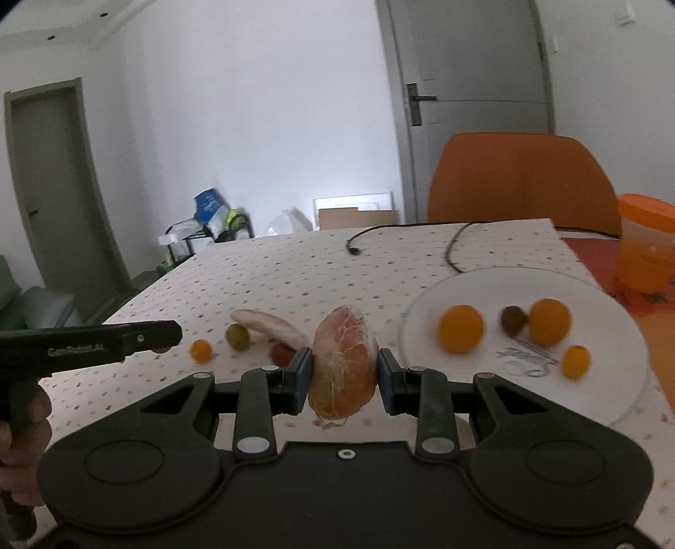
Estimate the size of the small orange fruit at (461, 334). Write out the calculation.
Physical size ≈ 3.9 cm
Edges: (461, 305), (461, 353)
Size in pixels = 353 − 305 = 48 px
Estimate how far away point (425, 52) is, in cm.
128.4
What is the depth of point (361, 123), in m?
1.565
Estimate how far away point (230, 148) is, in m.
1.786
